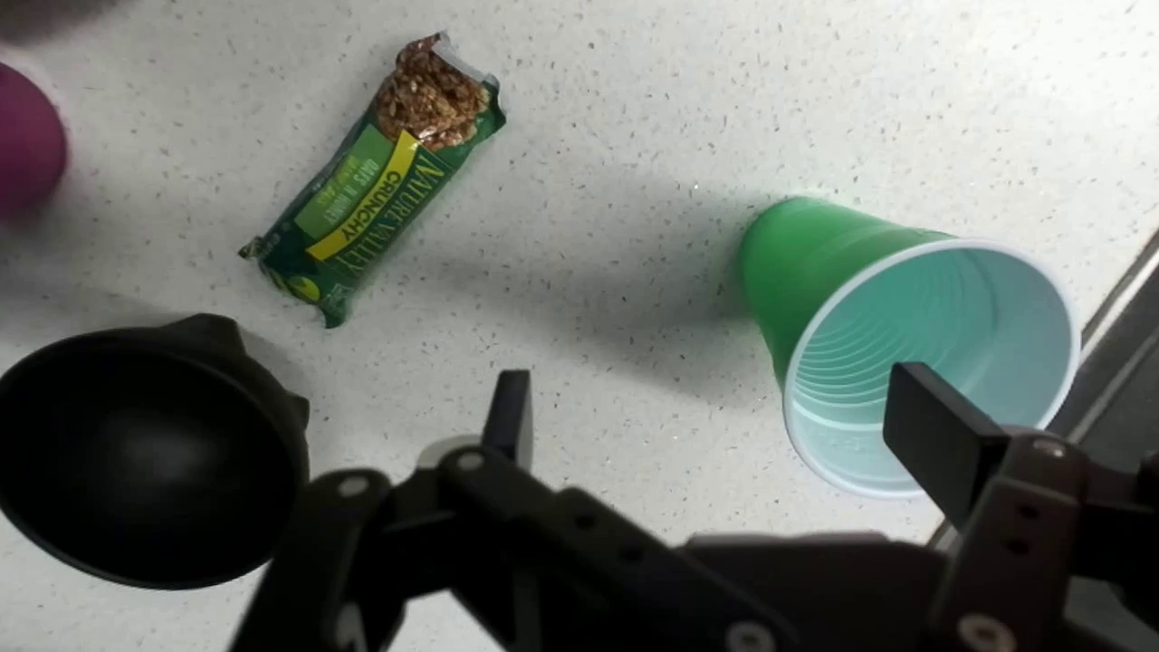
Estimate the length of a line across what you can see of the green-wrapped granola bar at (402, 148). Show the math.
Physical size ≈ 12.4 cm
Endpoints: (287, 291), (468, 67)
Apparent size = √((468 - 287)² + (291 - 67)²) = 288 px
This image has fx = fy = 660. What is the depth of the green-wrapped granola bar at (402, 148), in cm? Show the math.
Depth = focal length · physical size / apparent size = 660 · 12.4 / 288 = 28.4 cm
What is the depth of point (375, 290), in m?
0.311
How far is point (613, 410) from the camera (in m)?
0.346
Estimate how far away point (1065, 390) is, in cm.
22.8
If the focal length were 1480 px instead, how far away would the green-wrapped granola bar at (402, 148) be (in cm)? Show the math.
Depth = focal length · physical size / apparent size = 1480 · 12.4 / 288 = 63.7 cm
